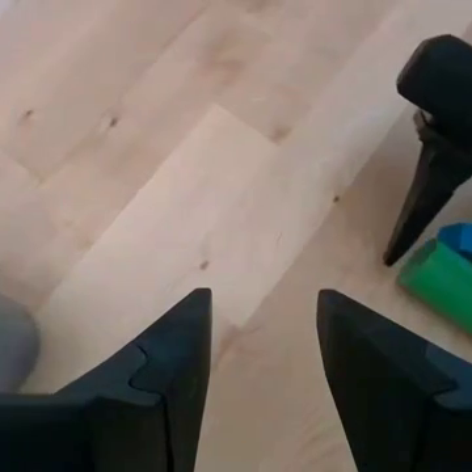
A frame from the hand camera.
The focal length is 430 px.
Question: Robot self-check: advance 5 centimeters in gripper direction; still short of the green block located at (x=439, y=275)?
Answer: Yes.

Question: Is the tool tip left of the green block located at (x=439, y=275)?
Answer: Yes.

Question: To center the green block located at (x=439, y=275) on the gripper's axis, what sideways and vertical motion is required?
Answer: Right 9.8 centimeters, down 3.4 centimeters.

